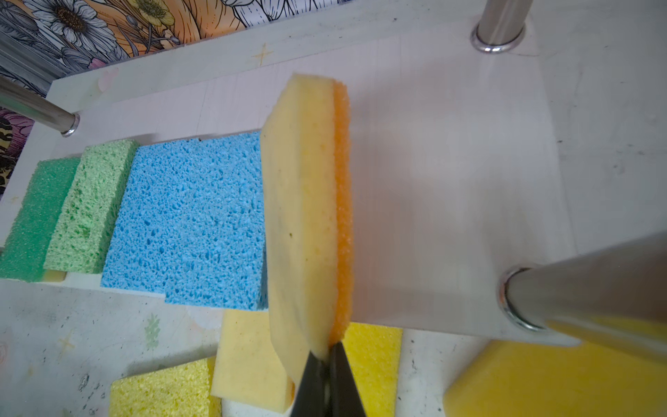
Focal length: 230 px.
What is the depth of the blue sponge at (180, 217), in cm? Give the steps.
True size ≈ 12.9 cm
Edge pixels: (178, 141), (184, 304)
Size in pixels = √((184 - 178)² + (304 - 141)²) = 163 px
Distance from the camera = focal length · true size / size in pixels = 230 · 12.9 / 163 = 18.2 cm
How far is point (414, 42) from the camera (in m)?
0.175
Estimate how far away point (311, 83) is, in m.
0.074
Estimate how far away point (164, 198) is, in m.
0.191
